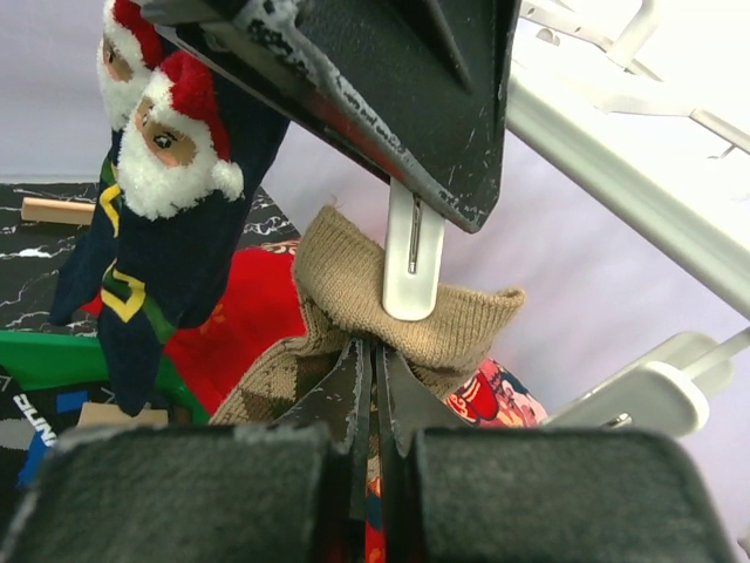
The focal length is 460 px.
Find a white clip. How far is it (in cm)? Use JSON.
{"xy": [415, 233], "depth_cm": 11.9}
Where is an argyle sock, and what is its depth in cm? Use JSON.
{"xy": [340, 266], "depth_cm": 12.9}
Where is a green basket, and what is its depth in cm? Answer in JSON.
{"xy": [42, 360], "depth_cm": 38.0}
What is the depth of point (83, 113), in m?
0.587
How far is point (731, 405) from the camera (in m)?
0.518
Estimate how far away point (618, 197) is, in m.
0.106
